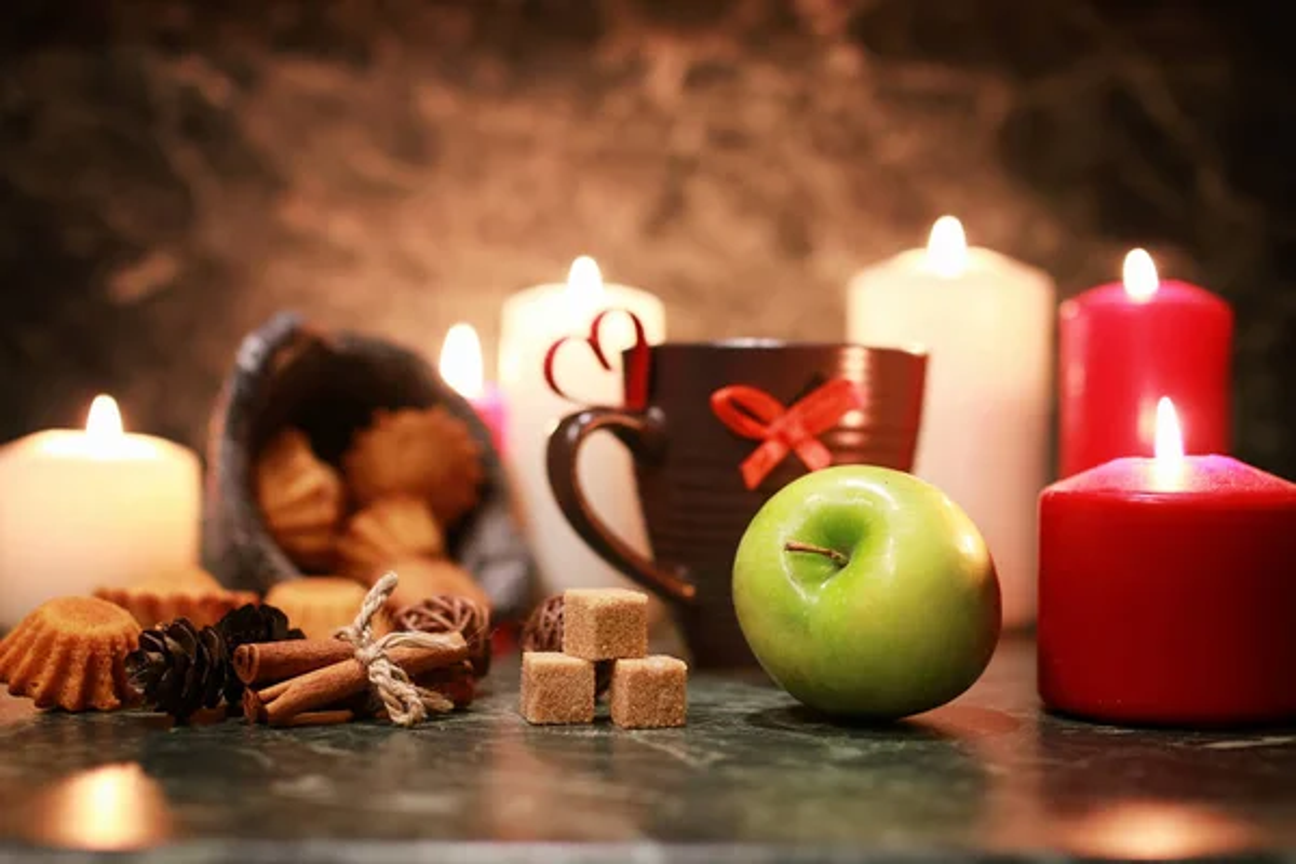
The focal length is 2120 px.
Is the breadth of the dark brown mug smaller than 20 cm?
Yes

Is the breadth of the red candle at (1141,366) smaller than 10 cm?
Yes

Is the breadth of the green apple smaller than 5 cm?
No

